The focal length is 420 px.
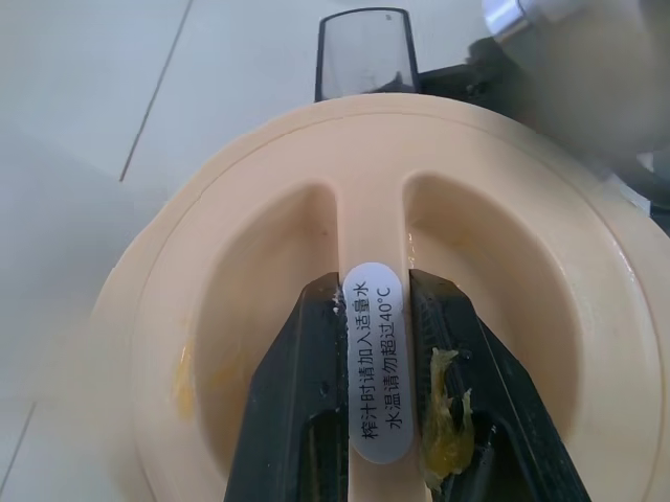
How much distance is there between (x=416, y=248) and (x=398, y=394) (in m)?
0.05

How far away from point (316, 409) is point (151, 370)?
5.1 centimetres

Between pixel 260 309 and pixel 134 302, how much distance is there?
1.27 inches

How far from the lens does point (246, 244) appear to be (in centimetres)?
10.9

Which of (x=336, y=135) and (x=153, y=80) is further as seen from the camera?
(x=153, y=80)

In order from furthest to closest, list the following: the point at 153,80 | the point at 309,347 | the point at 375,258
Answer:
the point at 153,80 → the point at 375,258 → the point at 309,347

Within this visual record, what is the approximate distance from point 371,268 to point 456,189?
33mm

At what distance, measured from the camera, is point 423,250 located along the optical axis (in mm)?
122

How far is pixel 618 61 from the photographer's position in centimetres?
7.1

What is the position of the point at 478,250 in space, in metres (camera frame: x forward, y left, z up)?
(0.113, -0.040, 0.001)

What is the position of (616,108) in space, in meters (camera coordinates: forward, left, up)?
(0.076, -0.052, 0.027)

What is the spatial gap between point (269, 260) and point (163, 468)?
5.6 cm

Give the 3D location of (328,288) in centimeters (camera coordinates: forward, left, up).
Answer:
(8.6, 0.1, -0.7)

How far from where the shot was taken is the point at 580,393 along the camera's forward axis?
0.09m

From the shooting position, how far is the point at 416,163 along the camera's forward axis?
107mm

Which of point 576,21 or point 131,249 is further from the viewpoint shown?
point 131,249

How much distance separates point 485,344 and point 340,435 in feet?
0.10

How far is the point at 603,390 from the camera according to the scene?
0.09 m

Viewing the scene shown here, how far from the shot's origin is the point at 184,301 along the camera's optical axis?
0.324 ft

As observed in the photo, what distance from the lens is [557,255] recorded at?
0.10m

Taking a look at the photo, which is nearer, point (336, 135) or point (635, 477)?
point (635, 477)

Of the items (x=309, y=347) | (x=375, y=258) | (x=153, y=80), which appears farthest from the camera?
(x=153, y=80)

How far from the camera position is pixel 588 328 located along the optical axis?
0.298ft
